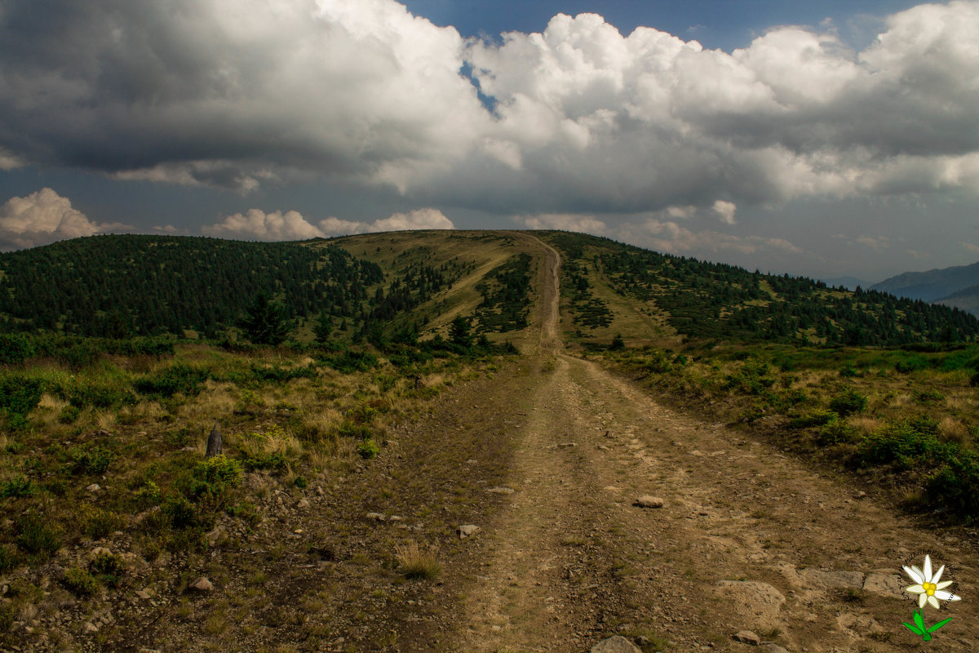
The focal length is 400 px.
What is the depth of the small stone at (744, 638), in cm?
459.4
